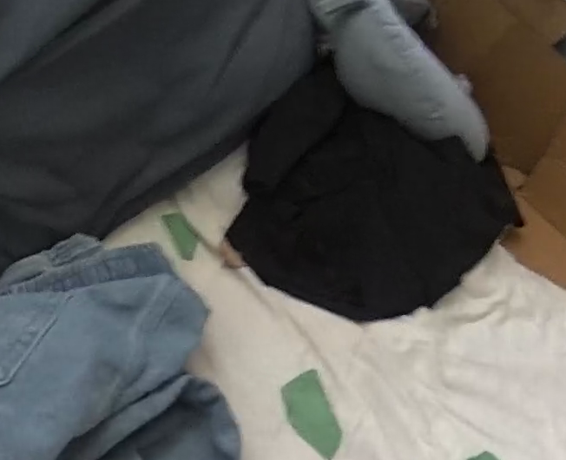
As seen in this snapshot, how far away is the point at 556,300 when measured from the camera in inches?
28.63

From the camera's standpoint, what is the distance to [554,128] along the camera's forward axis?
0.826 meters

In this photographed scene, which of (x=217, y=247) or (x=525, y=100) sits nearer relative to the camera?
(x=217, y=247)

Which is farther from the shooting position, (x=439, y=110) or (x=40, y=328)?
(x=439, y=110)

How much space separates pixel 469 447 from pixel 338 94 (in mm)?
371

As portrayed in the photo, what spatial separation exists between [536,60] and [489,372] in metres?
0.420

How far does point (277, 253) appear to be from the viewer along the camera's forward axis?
620 millimetres

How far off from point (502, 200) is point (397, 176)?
13.3cm

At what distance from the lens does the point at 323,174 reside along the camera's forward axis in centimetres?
64.0

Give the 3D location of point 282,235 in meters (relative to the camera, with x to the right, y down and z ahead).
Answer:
(0.000, 0.005, 0.626)

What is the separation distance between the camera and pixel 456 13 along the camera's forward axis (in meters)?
0.812

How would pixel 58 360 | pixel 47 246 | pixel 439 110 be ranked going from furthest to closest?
1. pixel 439 110
2. pixel 47 246
3. pixel 58 360

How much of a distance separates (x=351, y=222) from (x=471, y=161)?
158 millimetres

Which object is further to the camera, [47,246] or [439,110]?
[439,110]

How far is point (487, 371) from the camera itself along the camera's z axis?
621 mm

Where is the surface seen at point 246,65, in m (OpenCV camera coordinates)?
(-0.029, -0.155, 0.593)

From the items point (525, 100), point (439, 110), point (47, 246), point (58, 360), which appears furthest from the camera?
point (525, 100)

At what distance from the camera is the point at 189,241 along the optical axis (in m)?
0.621

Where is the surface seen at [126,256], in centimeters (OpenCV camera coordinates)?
(-12.6, 2.1, 51.1)

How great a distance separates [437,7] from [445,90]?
0.239 metres

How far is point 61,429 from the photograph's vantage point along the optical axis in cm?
32.1

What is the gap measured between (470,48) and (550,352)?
1.329 ft

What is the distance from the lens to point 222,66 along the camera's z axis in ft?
1.892
